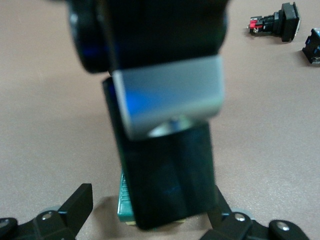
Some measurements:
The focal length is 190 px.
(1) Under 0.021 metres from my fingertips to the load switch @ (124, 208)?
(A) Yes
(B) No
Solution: (B) No
